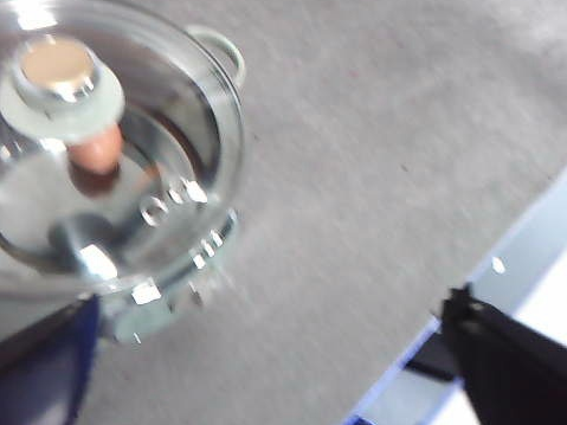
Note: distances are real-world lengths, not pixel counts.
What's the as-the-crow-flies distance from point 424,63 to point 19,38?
About 47.4cm.
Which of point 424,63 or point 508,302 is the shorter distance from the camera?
Point 508,302.
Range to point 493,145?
About 64.1cm.
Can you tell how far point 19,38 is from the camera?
About 38.1cm.
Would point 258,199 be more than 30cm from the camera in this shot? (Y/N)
Y.
